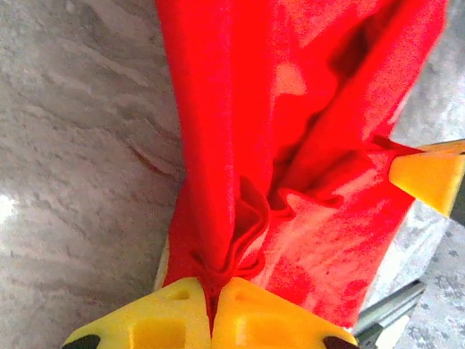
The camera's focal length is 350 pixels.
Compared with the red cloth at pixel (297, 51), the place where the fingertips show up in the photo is lower.
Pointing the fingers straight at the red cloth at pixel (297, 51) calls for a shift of 4cm right and 5cm up.
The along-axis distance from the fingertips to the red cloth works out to 8cm.
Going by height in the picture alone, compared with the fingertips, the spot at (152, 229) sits higher.
